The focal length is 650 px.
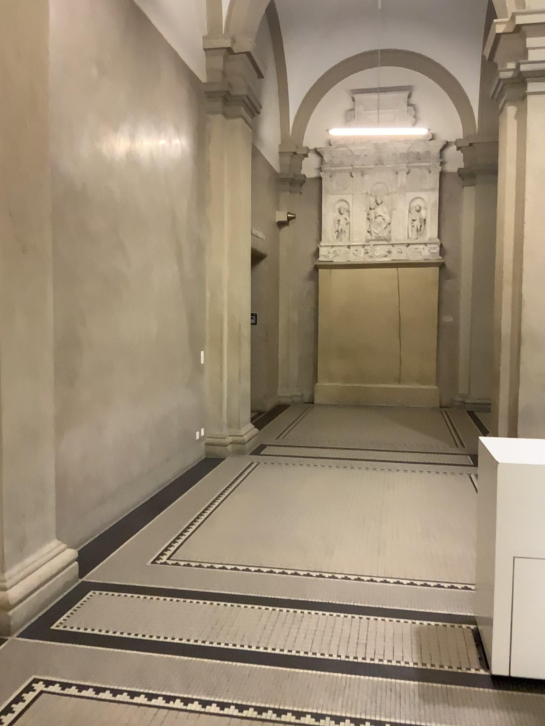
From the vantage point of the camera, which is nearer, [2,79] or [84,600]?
[2,79]

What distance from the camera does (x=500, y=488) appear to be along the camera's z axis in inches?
114

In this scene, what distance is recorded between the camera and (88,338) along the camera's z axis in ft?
14.9

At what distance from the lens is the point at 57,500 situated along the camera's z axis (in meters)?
4.23

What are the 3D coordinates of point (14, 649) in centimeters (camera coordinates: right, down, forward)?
(-125, 139, 317)

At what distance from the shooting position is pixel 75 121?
4.44m

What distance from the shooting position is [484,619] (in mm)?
3512

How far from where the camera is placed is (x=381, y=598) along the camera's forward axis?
12.5 feet

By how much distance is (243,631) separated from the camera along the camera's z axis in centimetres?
339

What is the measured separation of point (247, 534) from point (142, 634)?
1576mm

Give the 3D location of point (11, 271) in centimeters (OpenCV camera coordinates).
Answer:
(-135, -47, 335)

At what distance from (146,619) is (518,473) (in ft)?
6.80

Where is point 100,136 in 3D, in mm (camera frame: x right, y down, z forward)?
(-1270, -1667, 4772)

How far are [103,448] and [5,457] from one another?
1.46m

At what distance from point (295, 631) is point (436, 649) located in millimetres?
703

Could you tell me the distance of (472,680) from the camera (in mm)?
2954

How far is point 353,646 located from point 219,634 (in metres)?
0.68

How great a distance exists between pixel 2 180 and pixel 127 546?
8.53 ft

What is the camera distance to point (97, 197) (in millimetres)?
4688
